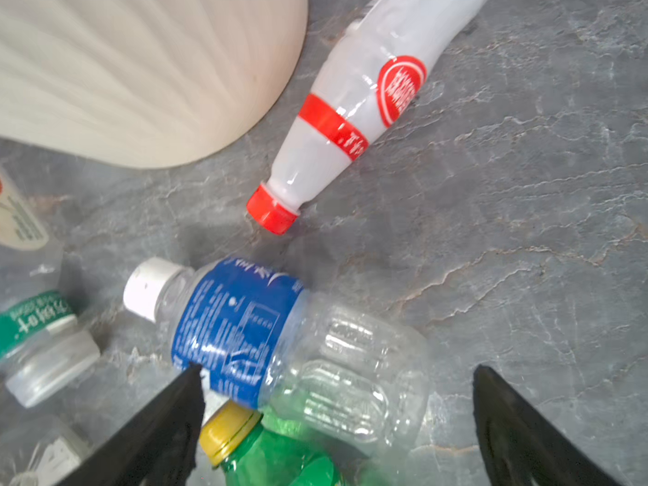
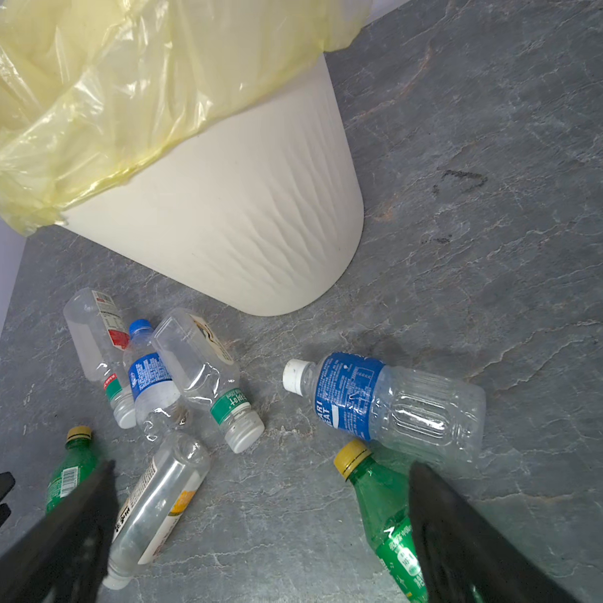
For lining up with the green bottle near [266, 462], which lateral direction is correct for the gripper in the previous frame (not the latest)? left
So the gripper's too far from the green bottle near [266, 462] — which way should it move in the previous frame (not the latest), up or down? down
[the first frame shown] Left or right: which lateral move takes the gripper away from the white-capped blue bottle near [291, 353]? right
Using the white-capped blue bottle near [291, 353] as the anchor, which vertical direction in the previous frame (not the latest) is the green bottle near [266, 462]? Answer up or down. down
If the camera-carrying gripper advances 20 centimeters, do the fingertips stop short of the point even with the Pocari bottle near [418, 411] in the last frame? no
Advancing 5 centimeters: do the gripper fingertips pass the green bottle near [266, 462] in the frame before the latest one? yes
